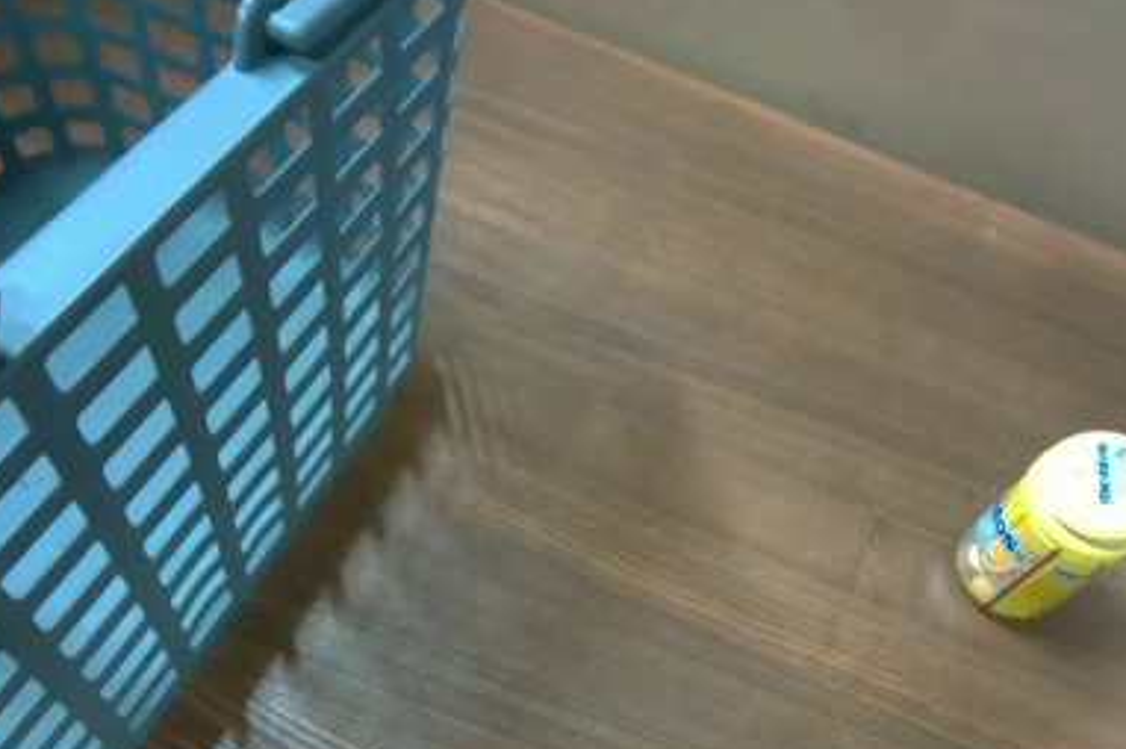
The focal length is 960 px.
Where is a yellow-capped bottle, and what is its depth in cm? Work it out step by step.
Location: (1074, 517)
Opposite edges: (1019, 482), (1107, 569)
Apparent size = √((1107 − 1019)² + (569 − 482)²) = 124 px
Real size ≈ 5.2 cm
Depth = focal length × real size / apparent size = 960 × 5.2 / 124 = 40.3 cm
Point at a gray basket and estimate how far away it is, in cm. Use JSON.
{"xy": [1, 482], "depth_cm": 20.9}
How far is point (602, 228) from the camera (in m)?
0.580
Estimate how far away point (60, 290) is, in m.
0.177
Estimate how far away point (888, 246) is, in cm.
61.0
